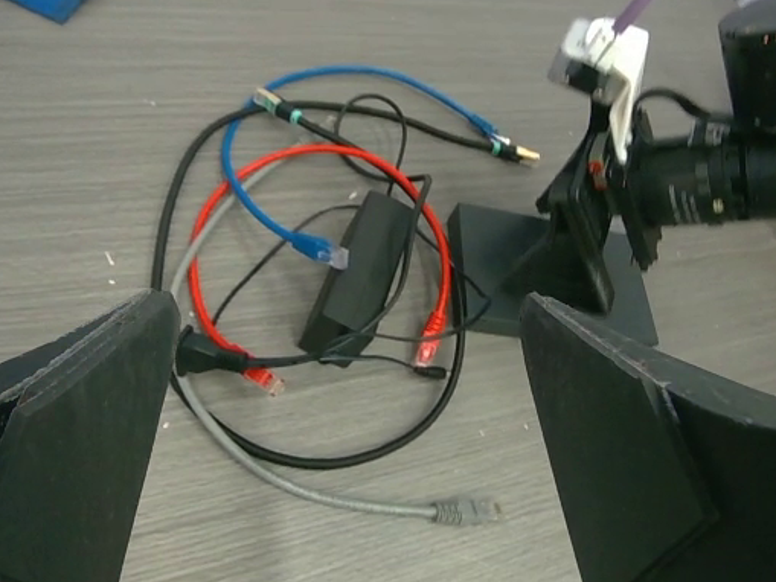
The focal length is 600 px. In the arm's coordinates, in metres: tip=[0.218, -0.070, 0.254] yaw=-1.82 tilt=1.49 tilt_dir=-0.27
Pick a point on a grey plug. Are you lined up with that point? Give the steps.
Grey plug: at (464, 512)
Where the gripper would land if it went straight down: (245, 496)
Offset right in the image ≈ 0.135 m
Offset up in the image ≈ -0.003 m
Image right, in the arm's axes = (cos(yaw), sin(yaw)) = (cos(-1.82), sin(-1.82)) = (-0.247, -0.969)
Image up, in the arm's axes = (-sin(yaw), cos(yaw)) = (0.969, -0.247)
Move = offset right · image right + offset up · image up = 0.135 · (-0.247, -0.969) + (-0.003) · (0.969, -0.247) = (-0.036, -0.130) m
Target = tip + move = (0.218, -0.070) + (-0.036, -0.130) = (0.182, -0.200) m
Distance to move = √((-0.036)² + (-0.130)²) = 0.135 m
Lined up (within 0.02 m)? 0.135 ≥ 0.02, so no
